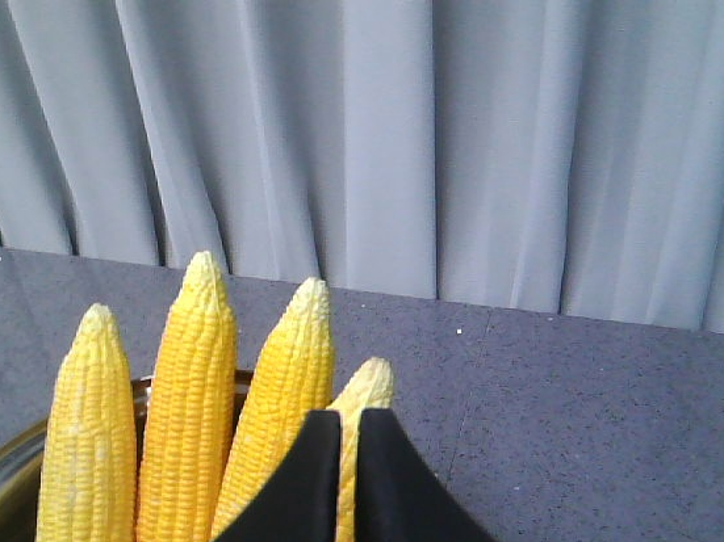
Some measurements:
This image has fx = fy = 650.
**For pointing straight at the corn located at (86, 495), is the needed shift up or down in the camera frame?**
down

**What's the distance to the corn located at (86, 495) from the camera position? (Unit: inches) Just the number.**
13.5

**Q: lateral offset of the corn located at (86, 495) from the end effector's fingertips. (Unit: inches) Just the number. Count right as positive.**
-5.3

